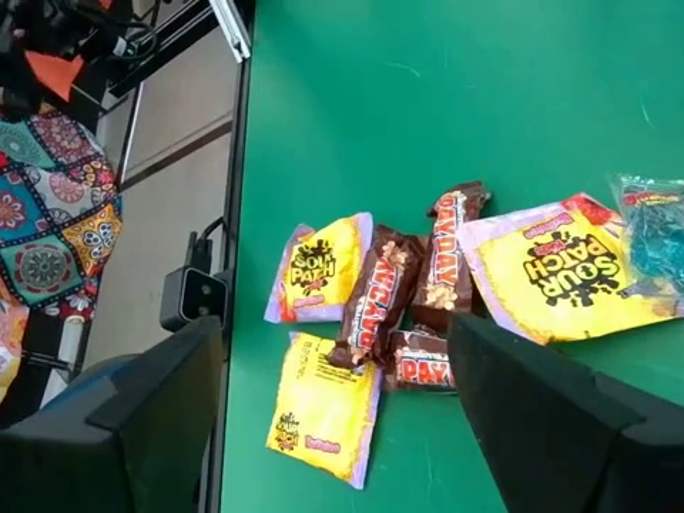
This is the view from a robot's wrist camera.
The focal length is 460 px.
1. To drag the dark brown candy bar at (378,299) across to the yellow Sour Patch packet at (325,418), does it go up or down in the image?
down
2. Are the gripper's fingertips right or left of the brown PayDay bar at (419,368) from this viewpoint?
left
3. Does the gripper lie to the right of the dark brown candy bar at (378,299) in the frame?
no
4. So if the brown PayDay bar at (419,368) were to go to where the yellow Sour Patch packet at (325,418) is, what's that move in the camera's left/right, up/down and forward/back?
4.6 cm left, 4.0 cm down, 4.0 cm forward
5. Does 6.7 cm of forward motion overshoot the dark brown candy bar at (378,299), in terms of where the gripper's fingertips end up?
no
